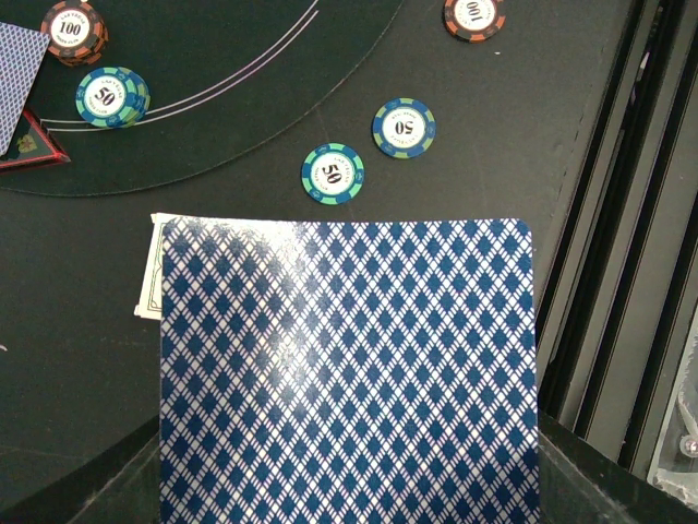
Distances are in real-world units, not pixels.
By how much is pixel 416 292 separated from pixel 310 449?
0.099ft

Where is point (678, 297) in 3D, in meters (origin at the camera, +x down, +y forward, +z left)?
(0.020, 0.257, -0.200)

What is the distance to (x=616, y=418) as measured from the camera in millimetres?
254

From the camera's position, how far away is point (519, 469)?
69mm

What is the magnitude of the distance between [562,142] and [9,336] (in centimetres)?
38.0

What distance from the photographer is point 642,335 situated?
0.258m

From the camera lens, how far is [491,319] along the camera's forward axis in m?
0.069

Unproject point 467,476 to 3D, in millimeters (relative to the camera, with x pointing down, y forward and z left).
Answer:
(34, 67, -19)

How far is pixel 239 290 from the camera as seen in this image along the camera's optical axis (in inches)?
2.65

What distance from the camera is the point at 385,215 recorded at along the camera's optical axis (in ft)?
0.893

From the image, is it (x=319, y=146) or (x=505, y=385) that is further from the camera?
(x=319, y=146)

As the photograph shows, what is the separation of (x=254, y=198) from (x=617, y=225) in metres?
0.230

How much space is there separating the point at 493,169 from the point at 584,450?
22.7 cm

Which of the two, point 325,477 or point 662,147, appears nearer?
point 325,477

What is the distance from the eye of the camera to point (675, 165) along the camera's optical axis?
0.873ft

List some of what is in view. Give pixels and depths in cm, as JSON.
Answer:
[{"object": "red triangle marker", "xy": [27, 147], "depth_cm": 27.9}]

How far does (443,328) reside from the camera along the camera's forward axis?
0.226 feet
